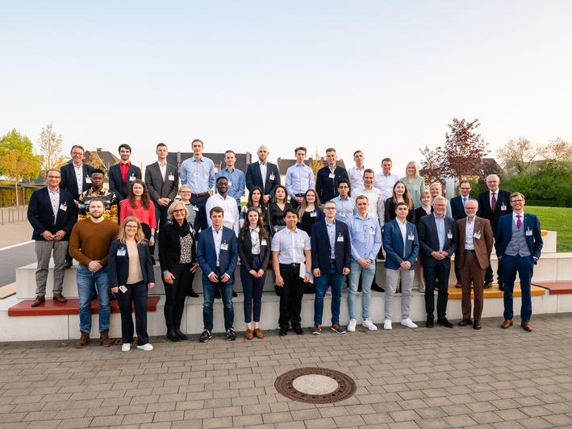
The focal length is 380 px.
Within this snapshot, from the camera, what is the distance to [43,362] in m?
4.96

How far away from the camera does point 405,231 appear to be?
6371mm

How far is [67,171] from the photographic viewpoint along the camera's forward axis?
21.8ft

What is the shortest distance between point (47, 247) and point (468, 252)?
22.4 feet

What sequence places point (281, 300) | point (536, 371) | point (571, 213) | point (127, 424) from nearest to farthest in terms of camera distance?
point (127, 424) → point (536, 371) → point (281, 300) → point (571, 213)

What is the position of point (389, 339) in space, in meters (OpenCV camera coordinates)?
(1.61, 1.94, 5.90)

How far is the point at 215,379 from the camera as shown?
4.46m

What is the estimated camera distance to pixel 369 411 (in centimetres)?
375

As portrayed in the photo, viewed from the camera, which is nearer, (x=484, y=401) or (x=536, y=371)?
(x=484, y=401)

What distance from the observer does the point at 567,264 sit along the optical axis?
8.32 m

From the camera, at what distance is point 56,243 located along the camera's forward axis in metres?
5.92

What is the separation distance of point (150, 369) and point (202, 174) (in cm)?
402

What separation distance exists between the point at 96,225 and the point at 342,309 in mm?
4127

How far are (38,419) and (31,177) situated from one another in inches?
1563

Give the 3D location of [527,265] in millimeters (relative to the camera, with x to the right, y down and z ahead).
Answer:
(4036, 857, 6319)

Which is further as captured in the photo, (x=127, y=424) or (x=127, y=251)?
(x=127, y=251)

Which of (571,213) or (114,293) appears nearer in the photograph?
(114,293)

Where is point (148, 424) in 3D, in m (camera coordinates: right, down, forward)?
(-1.27, 1.93, 3.52)

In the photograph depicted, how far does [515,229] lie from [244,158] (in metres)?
65.8

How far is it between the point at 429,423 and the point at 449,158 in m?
15.9

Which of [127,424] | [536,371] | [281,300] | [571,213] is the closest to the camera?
[127,424]

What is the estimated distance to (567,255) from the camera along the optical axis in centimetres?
880

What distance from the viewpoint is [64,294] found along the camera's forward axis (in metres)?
6.38
